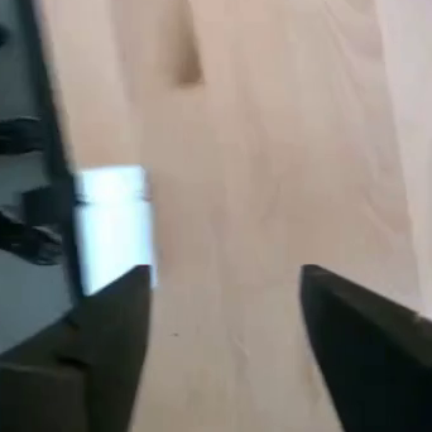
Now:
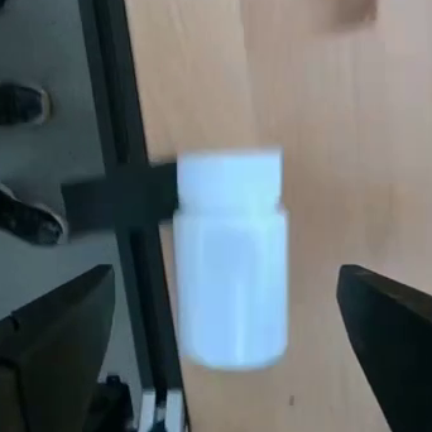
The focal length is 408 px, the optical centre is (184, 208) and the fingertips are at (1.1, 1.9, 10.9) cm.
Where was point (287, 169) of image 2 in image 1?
[150, 179]
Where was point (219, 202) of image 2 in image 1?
[109, 197]
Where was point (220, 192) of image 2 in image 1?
[110, 192]
